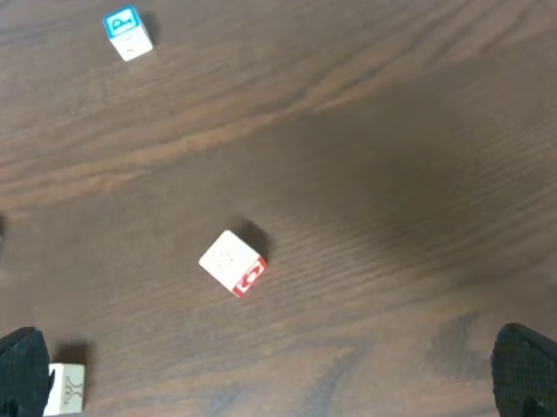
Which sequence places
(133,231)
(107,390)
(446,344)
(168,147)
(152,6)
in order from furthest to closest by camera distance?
(152,6)
(168,147)
(133,231)
(107,390)
(446,344)

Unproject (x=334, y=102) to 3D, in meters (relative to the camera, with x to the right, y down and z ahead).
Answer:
(0.045, -0.085, 0.366)

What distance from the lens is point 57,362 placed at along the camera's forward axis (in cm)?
32.5

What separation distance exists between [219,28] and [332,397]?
0.323 m

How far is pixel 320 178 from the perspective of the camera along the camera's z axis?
0.345m

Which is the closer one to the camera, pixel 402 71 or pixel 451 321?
pixel 451 321

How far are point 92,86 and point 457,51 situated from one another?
0.319m

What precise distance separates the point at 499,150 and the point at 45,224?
1.165 ft

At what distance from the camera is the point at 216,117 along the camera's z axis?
0.379 m

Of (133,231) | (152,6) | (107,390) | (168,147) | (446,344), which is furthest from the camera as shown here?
(152,6)

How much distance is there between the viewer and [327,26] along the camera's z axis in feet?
1.296

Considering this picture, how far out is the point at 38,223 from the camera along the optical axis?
370mm

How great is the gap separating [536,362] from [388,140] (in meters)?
0.281

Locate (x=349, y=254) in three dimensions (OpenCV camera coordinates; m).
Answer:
(0.049, 0.032, 0.320)

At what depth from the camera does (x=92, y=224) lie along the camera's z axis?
36.1 centimetres

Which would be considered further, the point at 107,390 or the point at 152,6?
the point at 152,6

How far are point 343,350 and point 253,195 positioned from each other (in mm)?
128

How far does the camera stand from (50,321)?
13.28 inches

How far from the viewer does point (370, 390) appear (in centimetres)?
28.8

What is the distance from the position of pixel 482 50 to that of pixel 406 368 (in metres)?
0.250

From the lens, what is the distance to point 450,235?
314mm

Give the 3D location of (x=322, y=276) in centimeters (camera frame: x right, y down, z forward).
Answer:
(3.0, 4.7, 31.8)

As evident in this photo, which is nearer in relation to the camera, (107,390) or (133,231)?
(107,390)
